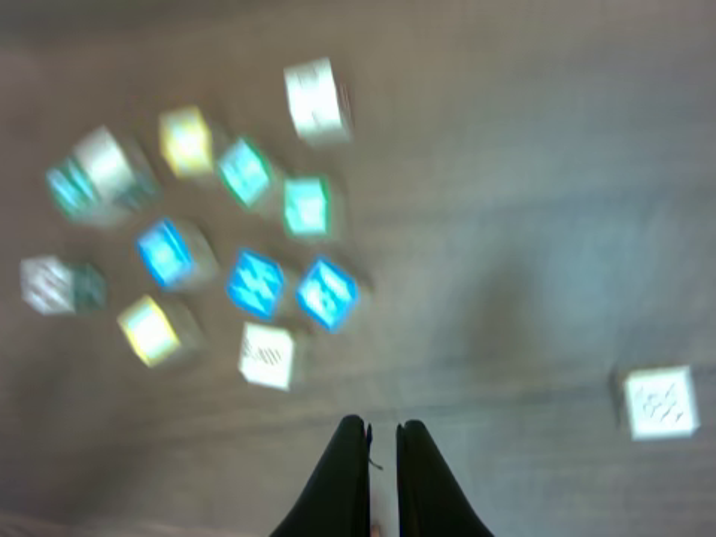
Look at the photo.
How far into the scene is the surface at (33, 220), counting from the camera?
0.405 metres
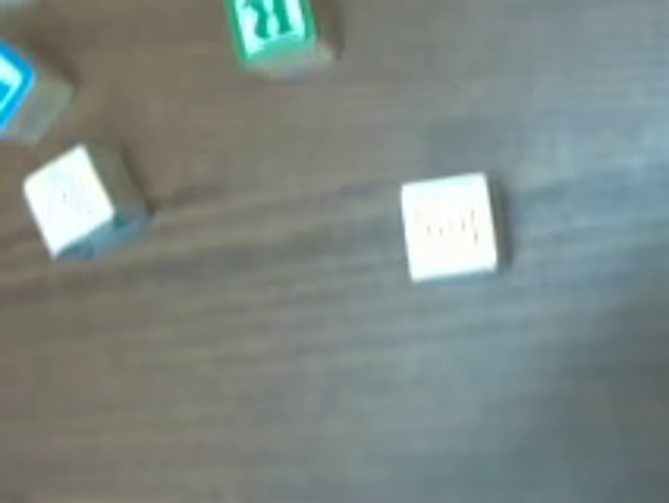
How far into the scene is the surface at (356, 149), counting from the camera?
0.379 metres
